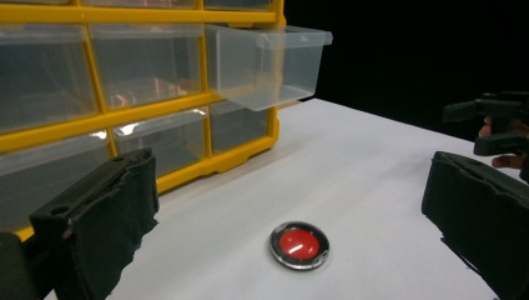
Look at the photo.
Operator: pos of the red disc relative to cam, x right, y down, z forward, in mm
Robot: [35, 95, 280]
